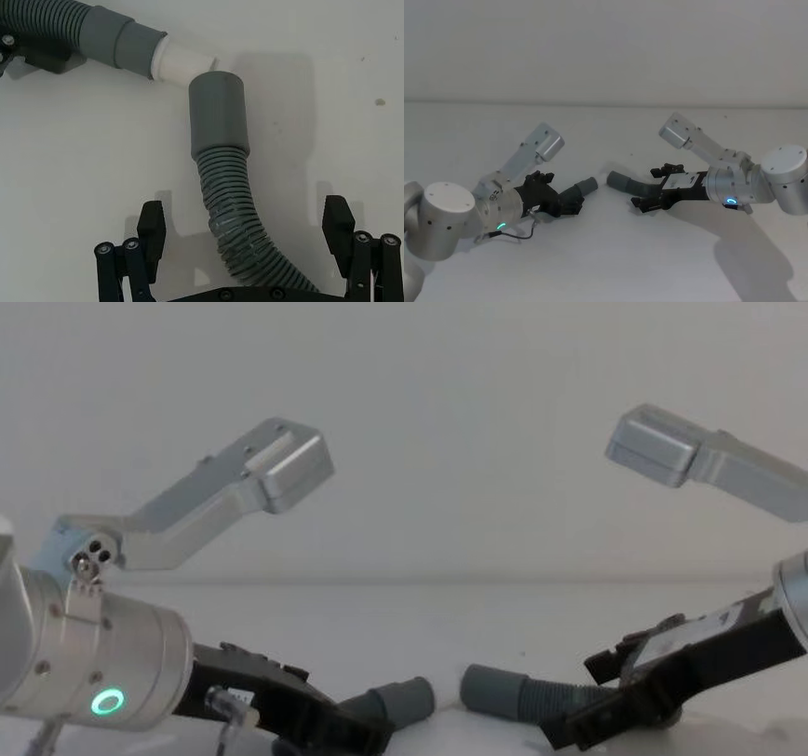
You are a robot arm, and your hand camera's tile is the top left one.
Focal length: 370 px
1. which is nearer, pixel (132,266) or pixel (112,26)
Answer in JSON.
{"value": "pixel (132,266)"}
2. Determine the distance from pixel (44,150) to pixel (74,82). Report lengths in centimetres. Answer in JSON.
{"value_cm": 3.6}
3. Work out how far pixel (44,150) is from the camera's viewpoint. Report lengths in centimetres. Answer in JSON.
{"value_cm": 17.1}
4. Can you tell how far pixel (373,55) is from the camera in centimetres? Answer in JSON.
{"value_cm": 17.7}
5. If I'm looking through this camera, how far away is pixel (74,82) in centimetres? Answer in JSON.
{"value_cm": 18.2}
